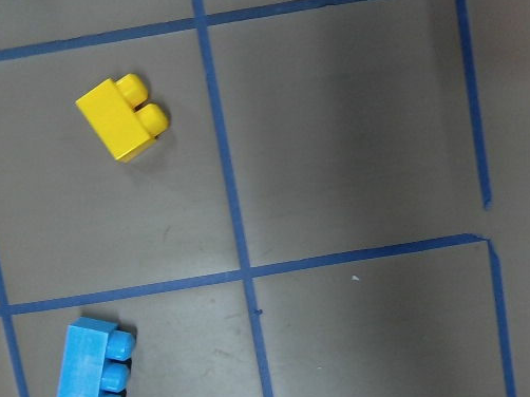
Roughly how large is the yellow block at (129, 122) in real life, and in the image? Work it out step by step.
True size ≈ 6.7 cm
Opposite edges: (101, 82), (147, 147)
Apparent size = √((147 − 101)² + (147 − 82)²) = 80 px
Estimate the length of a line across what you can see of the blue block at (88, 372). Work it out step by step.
True size ≈ 5.9 cm
Opposite edges: (62, 368), (127, 378)
Apparent size = √((127 − 62)² + (378 − 368)²) = 66 px
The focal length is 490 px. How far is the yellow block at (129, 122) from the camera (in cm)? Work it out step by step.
Depth = focal length × true size ÷ apparent size = 490 × 6.7 ÷ 80 = 41.0 cm
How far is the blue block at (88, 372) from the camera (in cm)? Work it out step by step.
Depth = focal length × true size ÷ apparent size = 490 × 5.9 ÷ 66 = 43.8 cm
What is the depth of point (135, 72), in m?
0.457
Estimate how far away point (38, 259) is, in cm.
47.4
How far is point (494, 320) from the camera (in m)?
0.481
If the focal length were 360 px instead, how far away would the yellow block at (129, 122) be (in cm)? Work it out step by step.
Depth = focal length × true size ÷ apparent size = 360 × 6.7 ÷ 80 = 30.1 cm
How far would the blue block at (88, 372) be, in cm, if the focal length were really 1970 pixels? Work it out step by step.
Depth = focal length × true size ÷ apparent size = 1970 × 5.9 ÷ 66 = 176.1 cm
